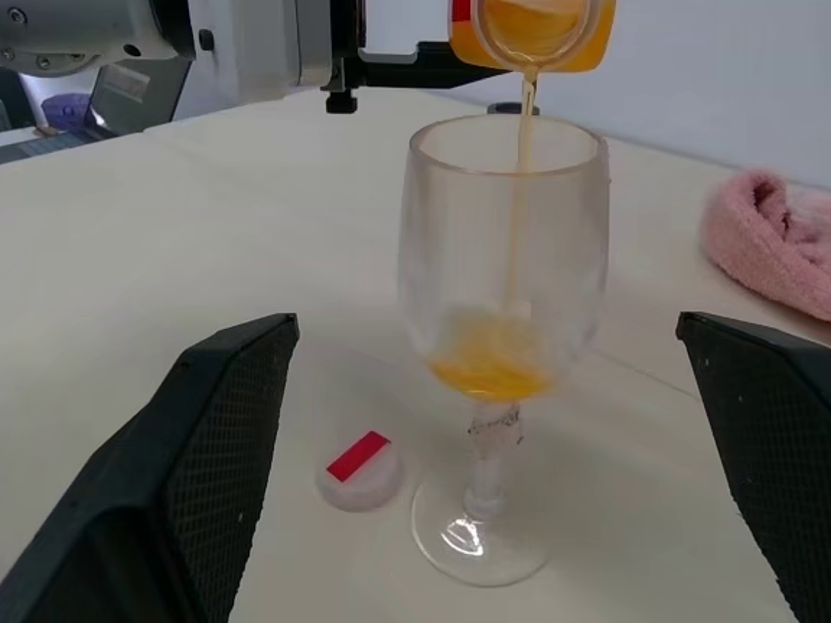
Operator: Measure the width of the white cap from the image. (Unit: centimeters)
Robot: 3.7
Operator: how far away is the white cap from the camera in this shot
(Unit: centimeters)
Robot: 25.4
